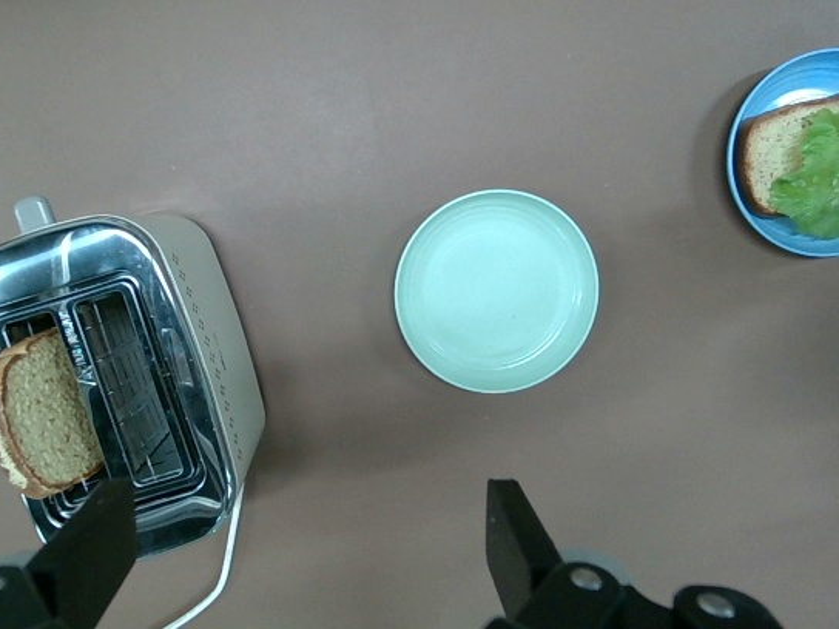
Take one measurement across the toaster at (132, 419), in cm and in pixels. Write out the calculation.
Physical size ≈ 24.5 cm
Edges: (66, 221), (175, 547)
Size in pixels = √((175 - 66)² + (547 - 221)²) = 344 px
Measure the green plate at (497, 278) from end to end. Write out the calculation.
Physical size ≈ 19.8 cm
Edges: (496, 190), (496, 392)
Size in pixels = 392 - 190 = 202 px
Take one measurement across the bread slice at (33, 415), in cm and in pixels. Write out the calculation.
Physical size ≈ 10.2 cm
Edges: (9, 346), (59, 491)
Size in pixels = √((59 - 9)² + (491 - 346)²) = 153 px
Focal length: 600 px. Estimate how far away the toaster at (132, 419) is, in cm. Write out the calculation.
Distance from the camera = focal length · physical size / size in pixels = 600 · 24.5 / 344 = 42.7 cm
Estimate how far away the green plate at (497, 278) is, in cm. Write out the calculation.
Distance from the camera = focal length · physical size / size in pixels = 600 · 19.8 / 202 = 58.8 cm
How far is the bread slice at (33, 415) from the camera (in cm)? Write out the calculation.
Distance from the camera = focal length · physical size / size in pixels = 600 · 10.2 / 153 = 40.0 cm
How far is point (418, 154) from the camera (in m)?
0.584
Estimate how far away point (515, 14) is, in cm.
57.2
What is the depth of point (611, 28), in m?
0.574
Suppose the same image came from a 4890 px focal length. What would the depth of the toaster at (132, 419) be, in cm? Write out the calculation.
Distance from the camera = focal length · physical size / size in pixels = 4890 · 24.5 / 344 = 348.3 cm
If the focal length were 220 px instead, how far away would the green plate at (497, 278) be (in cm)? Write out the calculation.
Distance from the camera = focal length · physical size / size in pixels = 220 · 19.8 / 202 = 21.6 cm
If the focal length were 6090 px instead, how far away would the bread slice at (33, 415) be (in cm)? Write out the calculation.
Distance from the camera = focal length · physical size / size in pixels = 6090 · 10.2 / 153 = 406.0 cm
